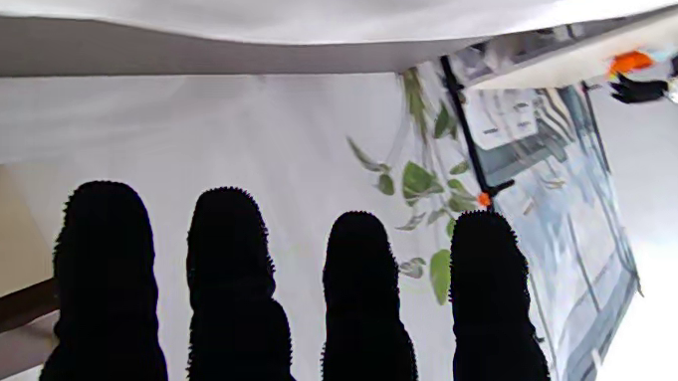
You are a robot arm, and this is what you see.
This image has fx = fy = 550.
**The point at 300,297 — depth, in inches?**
Maybe 25.7 in.

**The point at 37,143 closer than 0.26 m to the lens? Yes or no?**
No.

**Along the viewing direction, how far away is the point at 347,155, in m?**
I'd estimate 0.799 m.

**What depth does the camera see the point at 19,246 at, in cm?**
I'd say 41.0 cm.

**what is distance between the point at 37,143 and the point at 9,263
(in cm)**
Looks like 9.8 cm.

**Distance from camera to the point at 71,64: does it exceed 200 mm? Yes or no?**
Yes.

